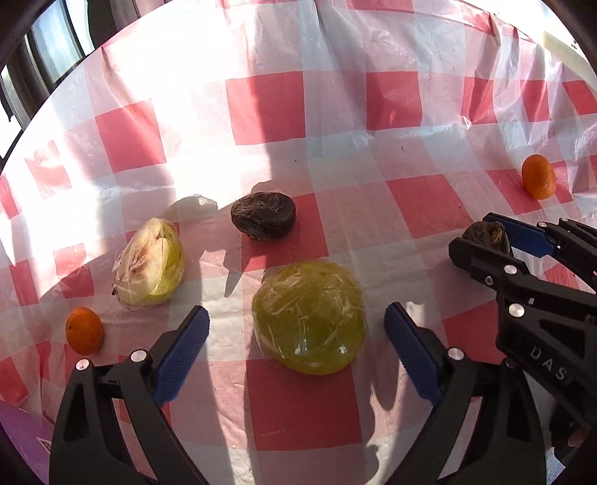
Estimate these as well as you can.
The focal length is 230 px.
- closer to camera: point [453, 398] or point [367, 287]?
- point [453, 398]
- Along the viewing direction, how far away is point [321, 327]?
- 94 mm
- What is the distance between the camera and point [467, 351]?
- 94 mm
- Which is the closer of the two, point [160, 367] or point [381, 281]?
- point [160, 367]
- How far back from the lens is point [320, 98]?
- 146 mm
